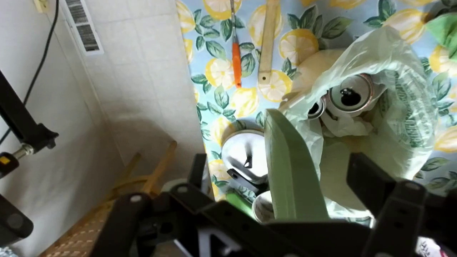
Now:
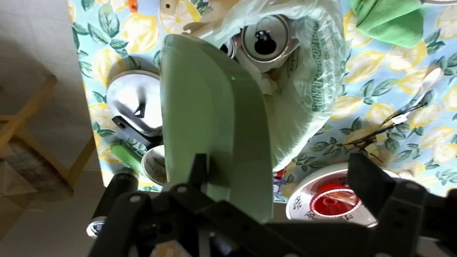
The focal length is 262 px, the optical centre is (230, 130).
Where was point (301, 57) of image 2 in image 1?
[390, 99]
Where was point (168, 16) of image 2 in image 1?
[264, 85]
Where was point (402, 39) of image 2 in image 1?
out of view
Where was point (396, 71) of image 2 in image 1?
out of view
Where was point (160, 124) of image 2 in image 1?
[265, 173]
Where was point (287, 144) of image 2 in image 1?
hidden
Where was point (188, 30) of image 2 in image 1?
[286, 99]
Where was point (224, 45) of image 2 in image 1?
[315, 103]
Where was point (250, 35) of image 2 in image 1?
[336, 92]
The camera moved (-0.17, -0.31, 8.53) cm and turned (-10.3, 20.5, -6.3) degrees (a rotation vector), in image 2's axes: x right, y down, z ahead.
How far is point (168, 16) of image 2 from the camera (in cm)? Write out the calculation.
Match in image 1: (264, 85)
Lens distortion: small
Corrected for the turn = (264, 85) rotated by (10.3, -20.5, 6.3) degrees = (176, 32)
Shift in y = 32 - 16 = 16 px
Pixels from centre = 32 - 130 = -98 px
Depth = (focal length · move down - pixels from centre · move ahead) / shift = (262 · (-0.31) - (-98) · 8.53) / 16 = (-81.22 - (-835.94)) / 16 = 754.72 / 16 = 47.2 cm
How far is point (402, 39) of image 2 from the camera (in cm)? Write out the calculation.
Match in image 1: out of view, so can't triangulate
Depth by eye ≈ 48.5 cm
